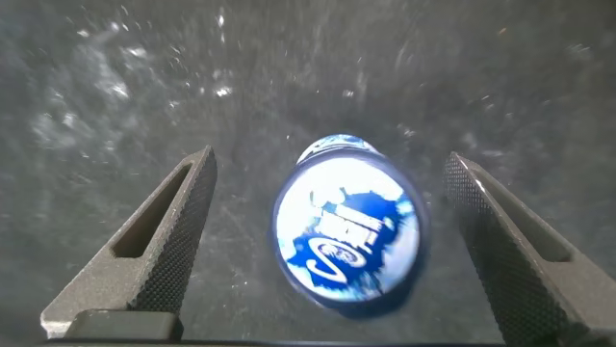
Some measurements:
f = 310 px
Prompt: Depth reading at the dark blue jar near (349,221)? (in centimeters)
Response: 9.0

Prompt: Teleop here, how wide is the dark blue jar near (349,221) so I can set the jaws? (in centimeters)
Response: 4.5

